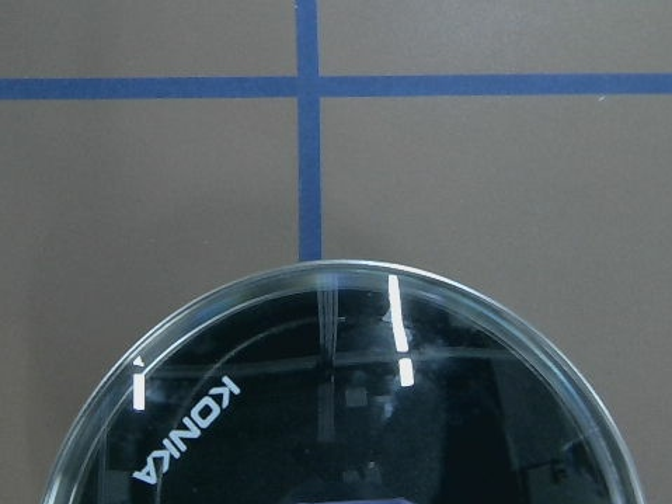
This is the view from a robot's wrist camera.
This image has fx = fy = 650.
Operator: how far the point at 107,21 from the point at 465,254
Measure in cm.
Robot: 19.6 cm.
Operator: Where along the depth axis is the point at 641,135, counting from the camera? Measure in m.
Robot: 0.299 m.
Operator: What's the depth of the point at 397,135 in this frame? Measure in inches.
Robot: 11.6 in.
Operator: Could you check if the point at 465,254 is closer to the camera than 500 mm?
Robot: Yes.
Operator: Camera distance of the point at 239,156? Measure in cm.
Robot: 29.2 cm.
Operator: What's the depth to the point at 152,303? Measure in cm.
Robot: 28.4 cm.
